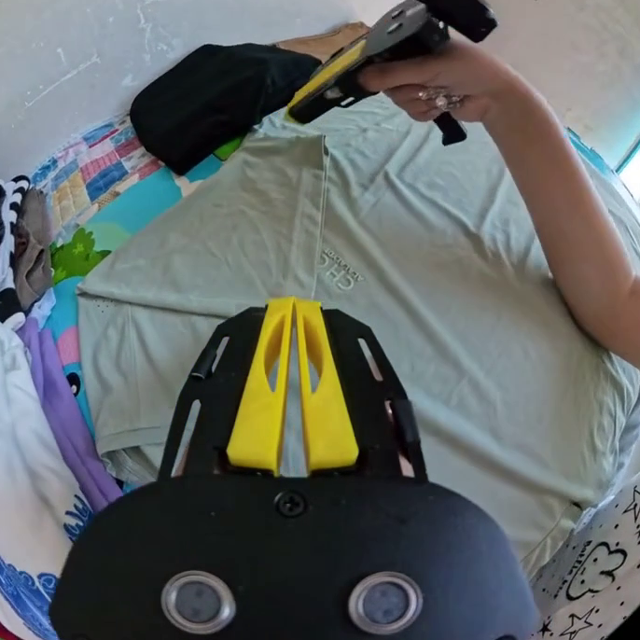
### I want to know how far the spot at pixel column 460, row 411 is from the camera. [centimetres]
Estimated at 31.7 cm.

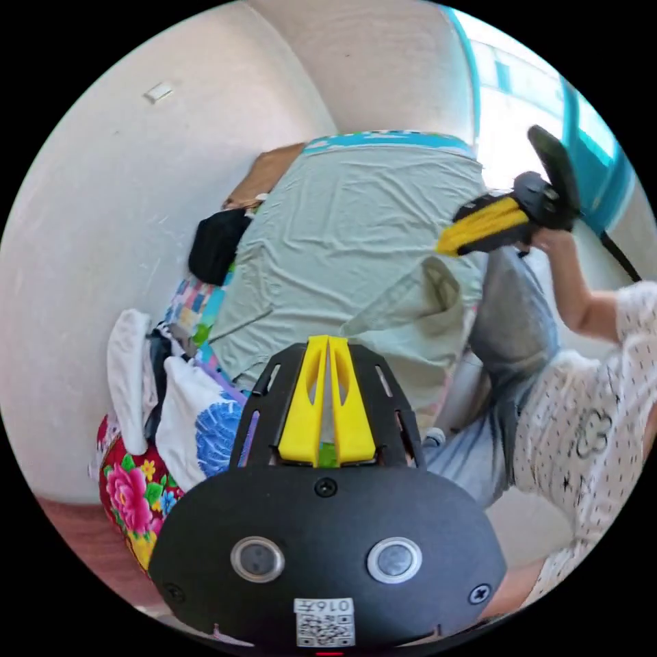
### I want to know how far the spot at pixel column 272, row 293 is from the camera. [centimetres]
Estimated at 76.7 cm.

